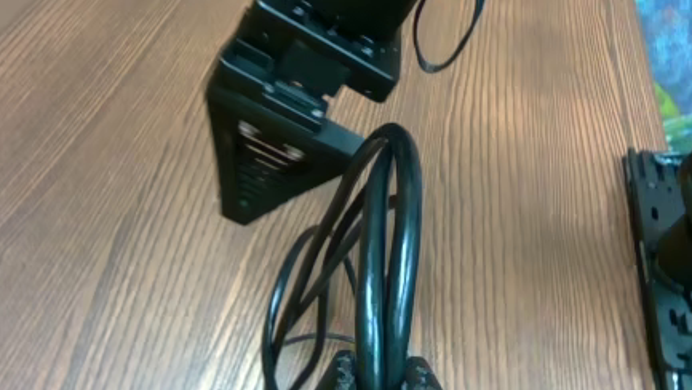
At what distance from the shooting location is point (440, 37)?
0.67m

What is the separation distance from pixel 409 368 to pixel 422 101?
0.54 m

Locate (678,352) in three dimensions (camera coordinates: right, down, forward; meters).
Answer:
(0.271, 0.129, 0.399)

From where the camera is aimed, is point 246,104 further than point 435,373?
No

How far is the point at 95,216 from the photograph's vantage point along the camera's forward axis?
49.8 cm

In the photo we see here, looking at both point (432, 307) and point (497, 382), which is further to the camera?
point (432, 307)

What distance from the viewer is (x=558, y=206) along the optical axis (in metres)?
0.51

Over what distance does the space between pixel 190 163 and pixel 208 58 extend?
6.43 inches

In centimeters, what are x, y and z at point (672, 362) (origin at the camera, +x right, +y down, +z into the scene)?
(26.2, 13.5, 39.4)

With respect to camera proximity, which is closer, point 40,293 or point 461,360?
point 461,360

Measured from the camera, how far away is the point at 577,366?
418 mm

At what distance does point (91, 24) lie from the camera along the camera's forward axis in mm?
664

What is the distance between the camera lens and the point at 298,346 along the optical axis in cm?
42.7

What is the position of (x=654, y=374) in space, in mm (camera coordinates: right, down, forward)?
(258, 151, 411)

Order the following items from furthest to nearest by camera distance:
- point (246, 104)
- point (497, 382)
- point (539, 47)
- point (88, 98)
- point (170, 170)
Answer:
point (539, 47), point (88, 98), point (170, 170), point (497, 382), point (246, 104)

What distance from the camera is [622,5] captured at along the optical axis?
0.74 metres

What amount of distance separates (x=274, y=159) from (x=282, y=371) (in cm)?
24.7

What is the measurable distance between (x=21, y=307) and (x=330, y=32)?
383mm

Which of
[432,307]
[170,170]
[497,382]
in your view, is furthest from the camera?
[170,170]

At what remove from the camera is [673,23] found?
0.83 meters

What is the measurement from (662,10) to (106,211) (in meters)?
0.88

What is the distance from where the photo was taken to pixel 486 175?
0.54 metres

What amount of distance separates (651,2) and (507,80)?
15.81 inches
